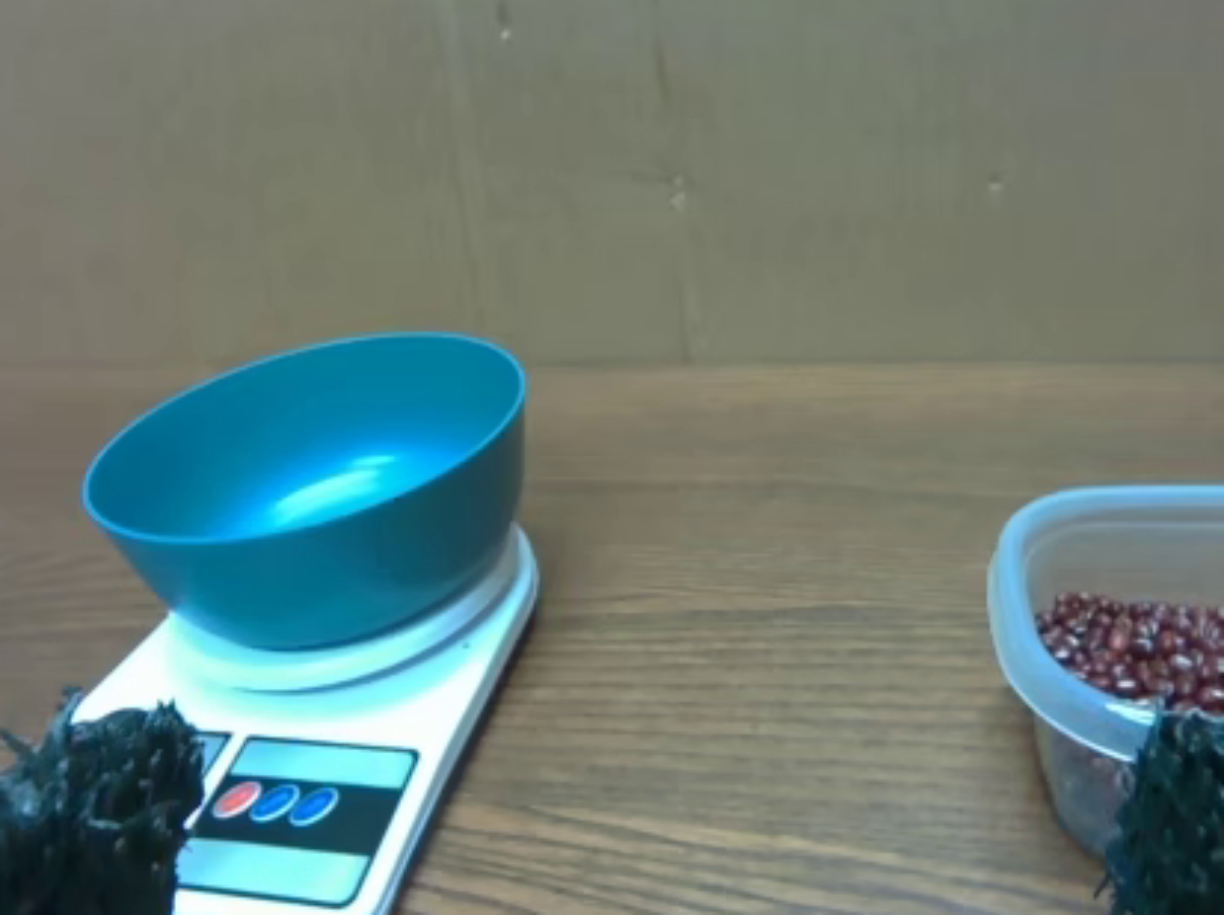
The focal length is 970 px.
<question>If the robot grabbed at the view's centre and missed the blue bowl near (306,493), which way should the next attempt move, left or right?</question>
<answer>left</answer>
<question>To get the blue bowl near (306,493) centred in the shot as soon as possible, should the camera turn right or left?</question>
<answer>left</answer>
<question>To approach the white kitchen scale near (333,724), should a gripper at the image's centre head right or left in the picture?</question>
<answer>left</answer>
